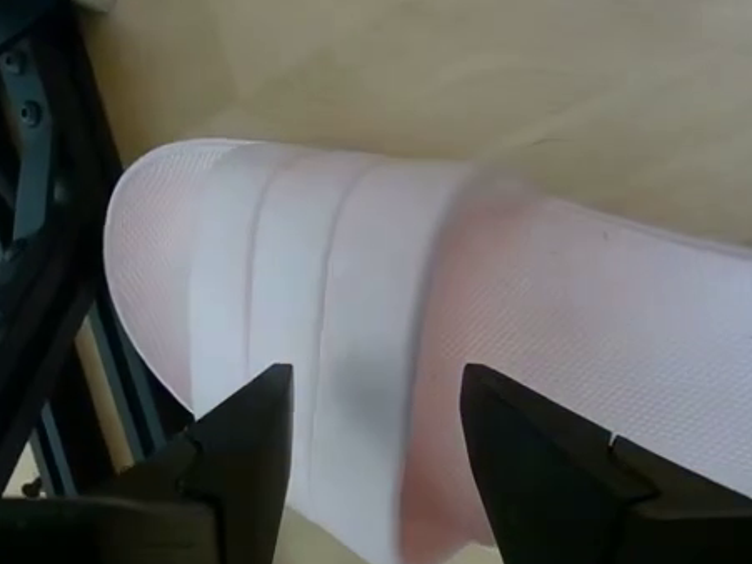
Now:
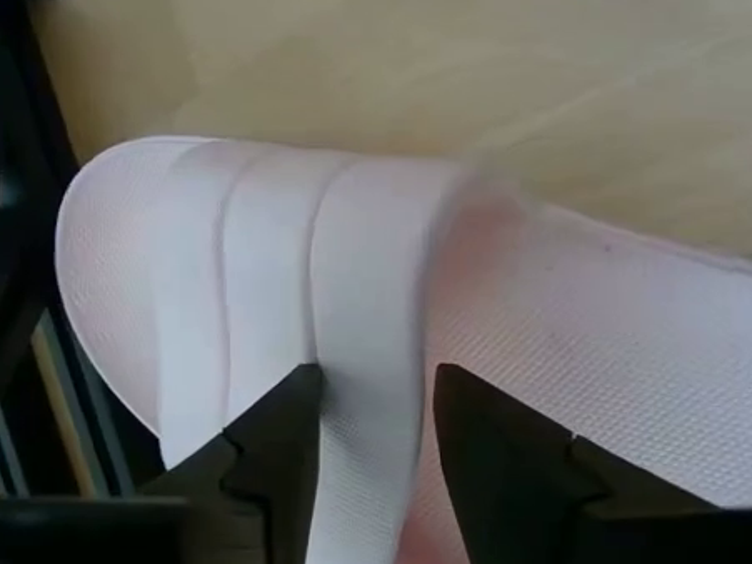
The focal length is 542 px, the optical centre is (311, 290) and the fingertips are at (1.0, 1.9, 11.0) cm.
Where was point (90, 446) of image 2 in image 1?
[131, 426]
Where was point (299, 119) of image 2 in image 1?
[330, 121]
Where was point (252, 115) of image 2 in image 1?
[287, 118]
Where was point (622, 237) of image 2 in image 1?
[621, 226]
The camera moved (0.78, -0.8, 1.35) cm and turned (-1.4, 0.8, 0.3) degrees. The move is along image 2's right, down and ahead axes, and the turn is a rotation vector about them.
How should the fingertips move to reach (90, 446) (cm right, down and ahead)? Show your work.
Same point in image 1: (131, 426)
Lens distortion: small
Without the rotation = (131, 426) rotated by (1.4, -0.8, -0.3) degrees = (124, 414)
Disparity in x = 124 - 90 = 34 px
Pixels from centre = 124 - 311 = -187 px
Depth = (focal length × move right - pixels from centre × move ahead) / disparity = (542 × 0.78 - (-187) × 1.35) / 34 = (422.76 - (-252.45)) / 34 = 675.21 / 34 = 19.9 cm
Right of the camera = (x - centre x) × depth / focal length = (90 - 311) × 19.9 / 542 = -8.1 cm
Down from the camera = (y - centre y) × depth / focal length = (446 - 290) × 19.9 / 542 = 5.7 cm
Offset = (right, down, depth) - fingertips = (-8.1, 5.7, 19.9) - (1.0, 1.9, 11.0) = (-9.1, 3.8, 8.9) cm
Would closing now pinch that exact spot? no
